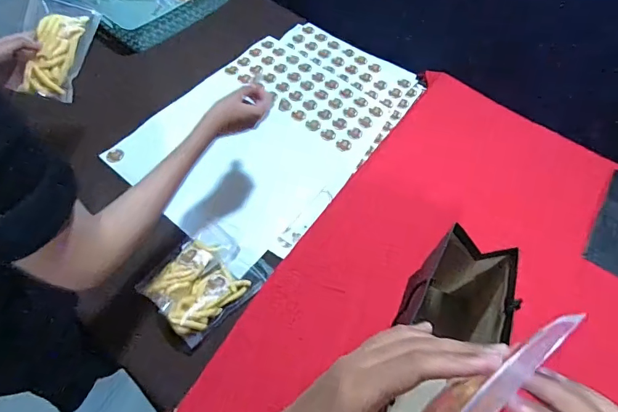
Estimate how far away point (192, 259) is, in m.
0.671
